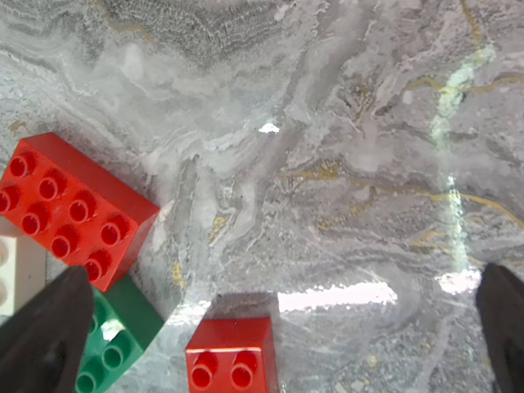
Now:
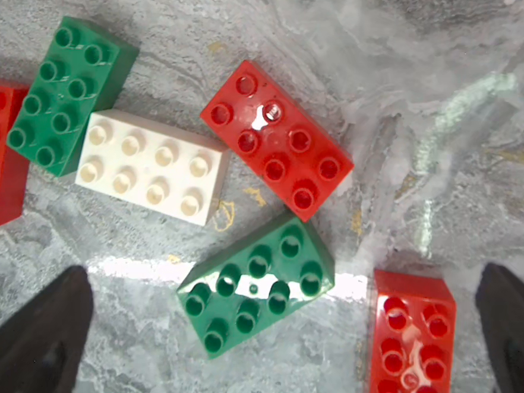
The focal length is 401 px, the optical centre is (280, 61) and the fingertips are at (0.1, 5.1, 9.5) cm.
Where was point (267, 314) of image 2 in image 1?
out of view
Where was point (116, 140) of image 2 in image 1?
out of view
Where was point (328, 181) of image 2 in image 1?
[112, 247]
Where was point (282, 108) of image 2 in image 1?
[59, 181]
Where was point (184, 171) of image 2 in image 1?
out of view
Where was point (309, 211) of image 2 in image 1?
[101, 281]
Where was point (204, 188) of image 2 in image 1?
[6, 277]
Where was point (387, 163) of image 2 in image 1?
[195, 208]
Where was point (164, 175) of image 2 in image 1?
out of view
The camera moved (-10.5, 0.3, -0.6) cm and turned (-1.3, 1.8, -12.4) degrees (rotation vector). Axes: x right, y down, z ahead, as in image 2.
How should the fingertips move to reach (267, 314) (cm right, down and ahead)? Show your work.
In image 1: out of view, so can't triangulate
Estimated depth ≈ 17.1 cm
Right of the camera ≈ -0.6 cm
Down from the camera ≈ 10.1 cm
From the fingertips = (right, down, depth) − fingertips = (-0.6, 10.1, 17.1) − (0.1, 5.1, 9.5) = (-0.7, 5.0, 7.6) cm
Between the fingers? no
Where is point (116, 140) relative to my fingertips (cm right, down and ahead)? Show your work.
In image 1: out of view, so can't triangulate
Estimated depth ≈ 18.0 cm
Right of the camera ≈ -7.4 cm
Down from the camera ≈ 3.3 cm
From the fingertips = (right, down, depth) − fingertips = (-7.4, 3.3, 18.0) − (0.1, 5.1, 9.5) = (-7.5, -1.8, 8.5) cm
Between the fingers? no
